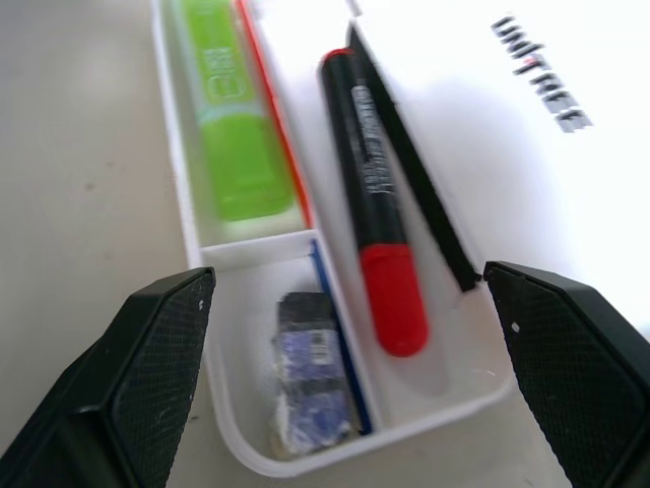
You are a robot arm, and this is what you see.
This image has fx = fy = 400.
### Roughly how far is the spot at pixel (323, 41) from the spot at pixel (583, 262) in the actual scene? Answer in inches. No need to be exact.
~6 in

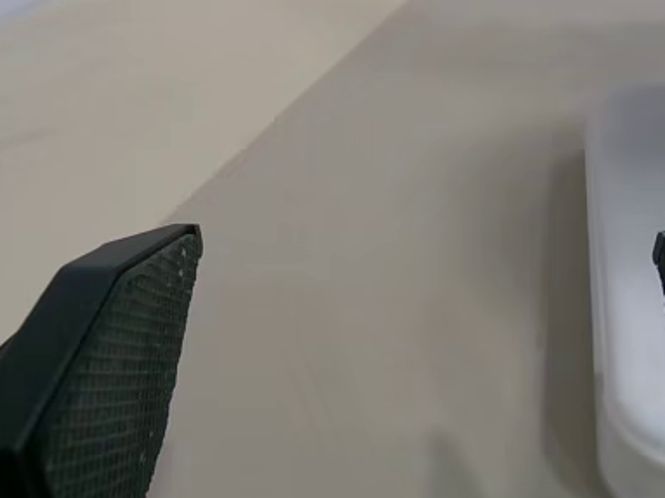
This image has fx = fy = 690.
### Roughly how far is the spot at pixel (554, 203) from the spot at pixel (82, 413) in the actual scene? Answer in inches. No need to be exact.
~8 in

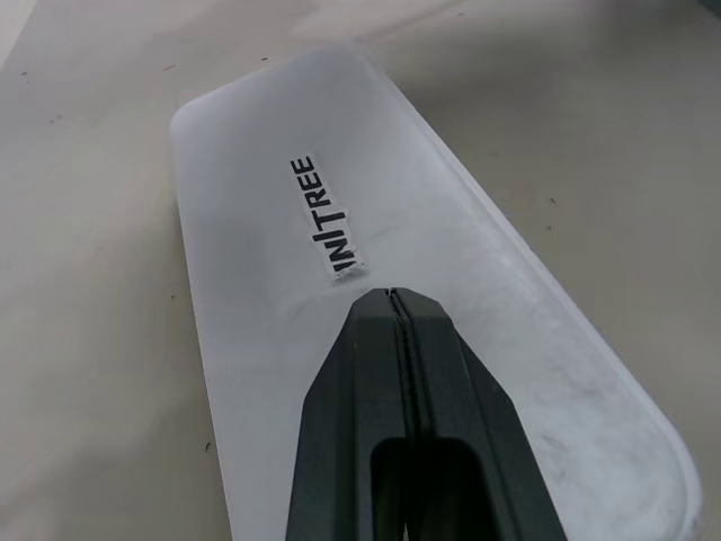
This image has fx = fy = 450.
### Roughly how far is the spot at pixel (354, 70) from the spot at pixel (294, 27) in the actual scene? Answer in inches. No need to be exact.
~5 in

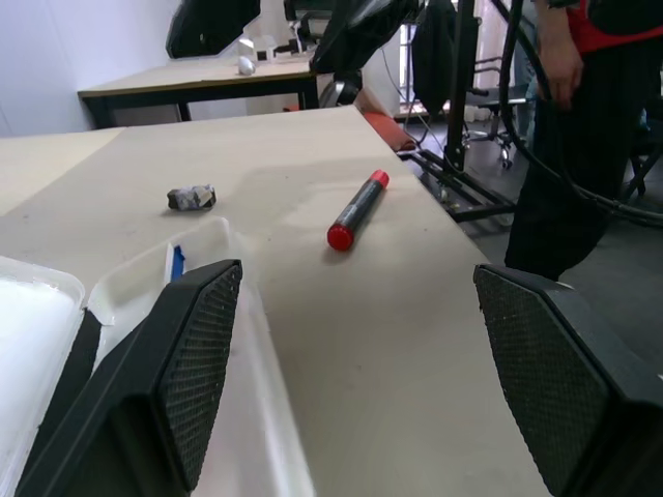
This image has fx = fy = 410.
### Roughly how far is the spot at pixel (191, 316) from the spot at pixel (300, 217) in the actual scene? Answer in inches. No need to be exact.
~11 in

